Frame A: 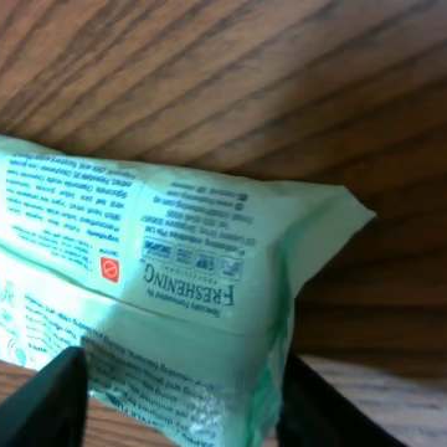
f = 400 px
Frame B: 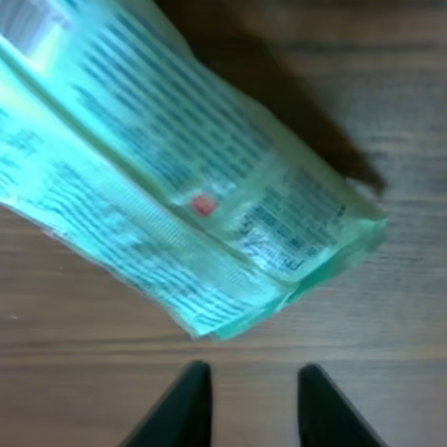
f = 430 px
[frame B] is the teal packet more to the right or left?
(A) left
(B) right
A
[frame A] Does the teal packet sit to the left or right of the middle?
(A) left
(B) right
A
